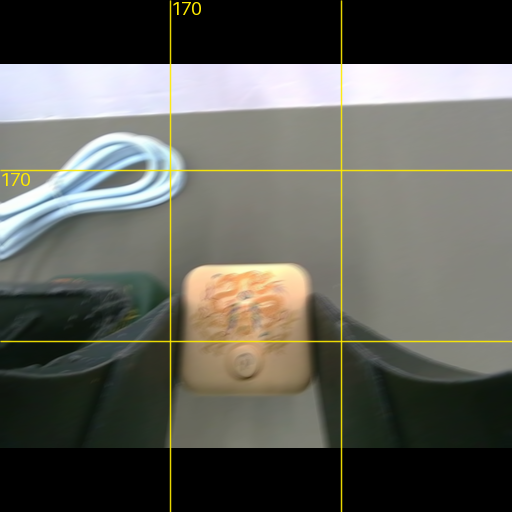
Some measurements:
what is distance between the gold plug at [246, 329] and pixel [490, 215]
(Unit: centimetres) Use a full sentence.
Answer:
Taking depth into account, the gold plug at [246, 329] and pixel [490, 215] are 22.2 centimetres apart.
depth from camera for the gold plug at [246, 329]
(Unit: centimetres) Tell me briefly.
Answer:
The depth of the gold plug at [246, 329] is 13.3 centimetres.
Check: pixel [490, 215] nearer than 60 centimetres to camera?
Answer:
yes
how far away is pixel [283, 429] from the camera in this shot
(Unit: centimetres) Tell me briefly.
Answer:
Pixel [283, 429] is at a depth of 19.7 centimetres.
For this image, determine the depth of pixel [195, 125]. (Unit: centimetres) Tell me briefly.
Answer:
The camera's distance to pixel [195, 125] comes out to 28.4 centimetres.
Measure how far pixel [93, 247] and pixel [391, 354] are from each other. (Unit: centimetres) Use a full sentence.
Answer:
In the real scene, pixel [93, 247] and pixel [391, 354] are separated by 23.8 centimetres, point to point.
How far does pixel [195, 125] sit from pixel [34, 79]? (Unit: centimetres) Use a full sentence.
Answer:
Measured in 3D, the distance from pixel [34, 79] to pixel [195, 125] is 13.6 centimetres.
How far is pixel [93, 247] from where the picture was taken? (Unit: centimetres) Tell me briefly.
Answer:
Along the camera's viewing axis, pixel [93, 247] is 24.9 centimetres out.
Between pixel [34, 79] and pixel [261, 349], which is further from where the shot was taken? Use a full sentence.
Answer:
Of pixel [261, 349] and pixel [34, 79], the one sitting further away is pixel [34, 79].
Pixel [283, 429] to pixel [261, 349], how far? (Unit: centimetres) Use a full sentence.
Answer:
The vector from pixel [283, 429] to pixel [261, 349] has a length of 9.9 centimetres.
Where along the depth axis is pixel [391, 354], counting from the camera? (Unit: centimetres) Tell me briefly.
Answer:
The z-distance from the camera to pixel [391, 354] is 8.0 centimetres.
